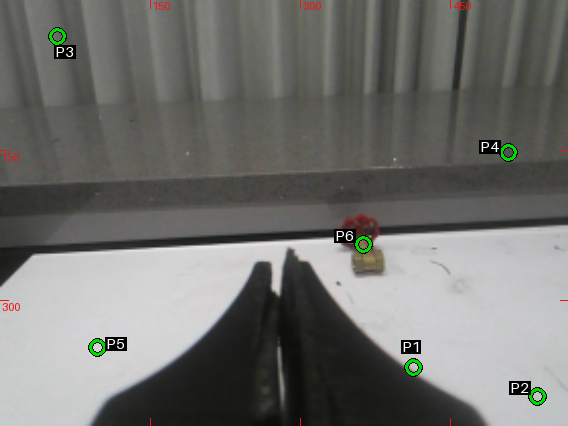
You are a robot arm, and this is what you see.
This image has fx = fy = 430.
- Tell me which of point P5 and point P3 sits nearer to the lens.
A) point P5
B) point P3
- A) point P5
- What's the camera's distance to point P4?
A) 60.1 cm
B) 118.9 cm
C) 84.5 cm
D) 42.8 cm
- A) 60.1 cm
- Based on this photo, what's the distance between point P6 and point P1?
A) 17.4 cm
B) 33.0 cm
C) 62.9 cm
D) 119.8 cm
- A) 17.4 cm
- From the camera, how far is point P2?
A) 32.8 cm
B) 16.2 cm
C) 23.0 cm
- A) 32.8 cm
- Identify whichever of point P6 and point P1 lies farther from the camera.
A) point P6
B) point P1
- A) point P6
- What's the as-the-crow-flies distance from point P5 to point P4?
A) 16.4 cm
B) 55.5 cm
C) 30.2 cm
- B) 55.5 cm
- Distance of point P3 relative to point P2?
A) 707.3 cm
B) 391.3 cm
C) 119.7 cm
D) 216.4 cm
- C) 119.7 cm
